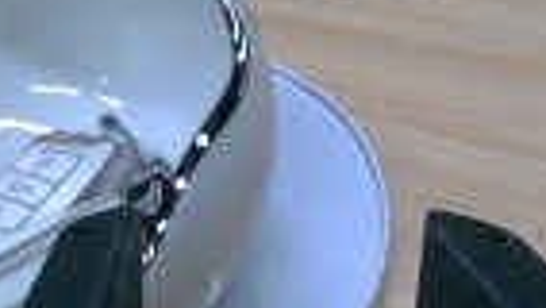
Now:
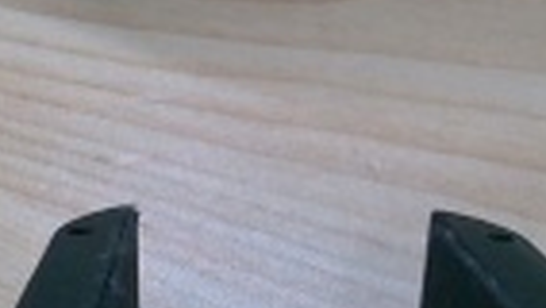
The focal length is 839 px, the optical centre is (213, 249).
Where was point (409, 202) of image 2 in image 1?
out of view
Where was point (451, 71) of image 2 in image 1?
out of view
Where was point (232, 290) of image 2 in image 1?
out of view
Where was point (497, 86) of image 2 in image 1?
out of view
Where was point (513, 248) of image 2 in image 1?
on the gripper
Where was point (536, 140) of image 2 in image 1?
out of view
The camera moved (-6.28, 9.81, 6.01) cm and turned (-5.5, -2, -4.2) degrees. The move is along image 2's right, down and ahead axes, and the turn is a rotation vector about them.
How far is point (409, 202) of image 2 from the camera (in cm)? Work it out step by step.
In image 1: out of view, so can't triangulate
Depth ≈ 13.8 cm
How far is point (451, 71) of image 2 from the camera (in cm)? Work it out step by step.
In image 1: out of view, so can't triangulate
Depth ≈ 15.1 cm
